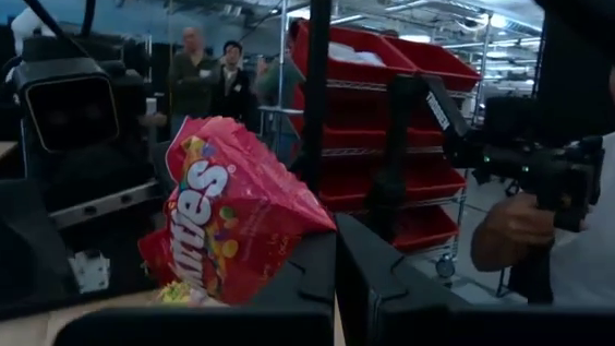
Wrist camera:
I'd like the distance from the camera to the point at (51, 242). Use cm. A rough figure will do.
About 16 cm
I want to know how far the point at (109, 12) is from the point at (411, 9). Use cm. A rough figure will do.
About 390 cm
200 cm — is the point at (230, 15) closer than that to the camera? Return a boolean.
False
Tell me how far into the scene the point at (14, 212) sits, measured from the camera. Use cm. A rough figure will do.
About 16 cm
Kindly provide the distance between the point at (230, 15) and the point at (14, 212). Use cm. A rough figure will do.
About 493 cm
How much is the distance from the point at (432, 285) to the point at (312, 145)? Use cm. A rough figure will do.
About 68 cm
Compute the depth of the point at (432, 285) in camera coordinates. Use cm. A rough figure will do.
About 6 cm
